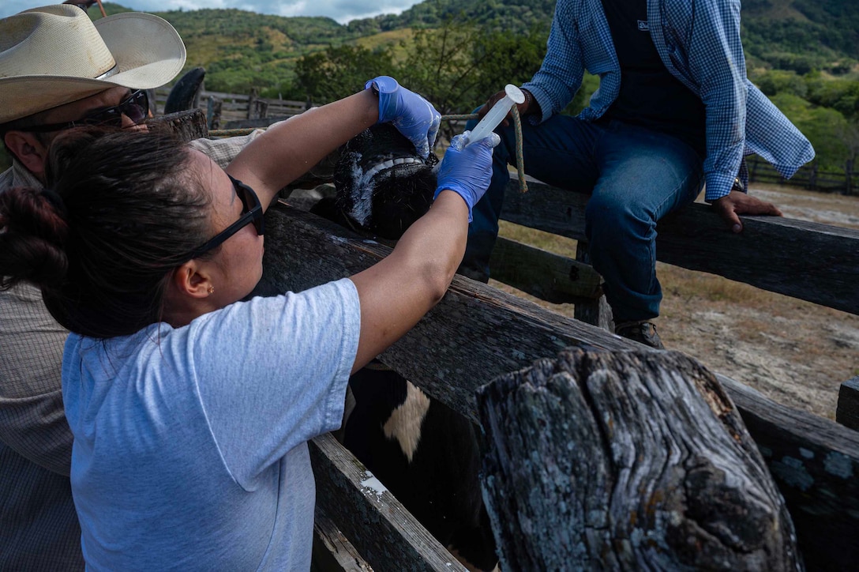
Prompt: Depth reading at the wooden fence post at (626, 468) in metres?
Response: about 0.603 meters

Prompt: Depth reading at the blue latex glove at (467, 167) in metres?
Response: about 1.055 meters

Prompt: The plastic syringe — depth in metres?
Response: about 1.145 meters

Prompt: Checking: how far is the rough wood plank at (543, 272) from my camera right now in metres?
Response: about 2.064 meters

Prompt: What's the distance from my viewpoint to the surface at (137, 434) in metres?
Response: about 0.778 meters

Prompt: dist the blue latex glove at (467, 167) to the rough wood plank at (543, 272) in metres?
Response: about 1.054 meters

